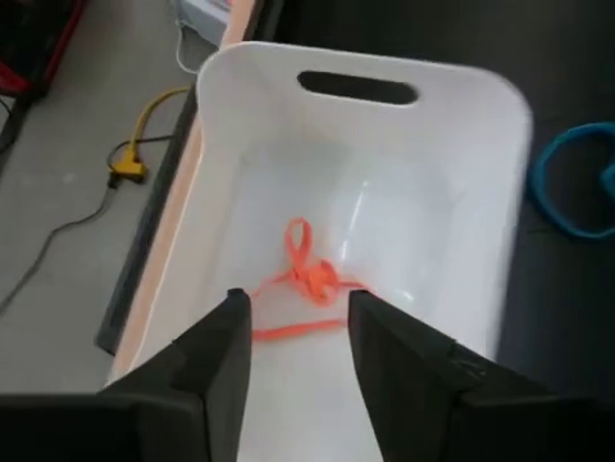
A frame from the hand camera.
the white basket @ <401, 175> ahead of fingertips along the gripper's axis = 131 mm.
